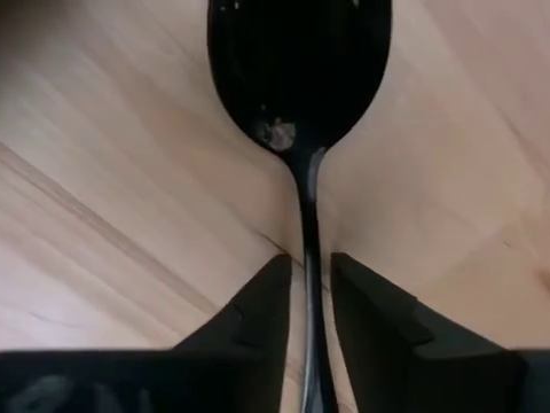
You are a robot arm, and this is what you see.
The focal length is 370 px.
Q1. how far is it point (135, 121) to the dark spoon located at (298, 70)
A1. Roughly 4.2 cm.

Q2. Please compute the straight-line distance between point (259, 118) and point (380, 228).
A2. ~4.9 cm

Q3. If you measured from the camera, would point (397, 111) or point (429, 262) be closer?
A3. Closer: point (397, 111)

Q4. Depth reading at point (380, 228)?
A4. Close to 11.1 cm.

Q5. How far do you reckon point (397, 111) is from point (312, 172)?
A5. I'd say 2.7 cm.

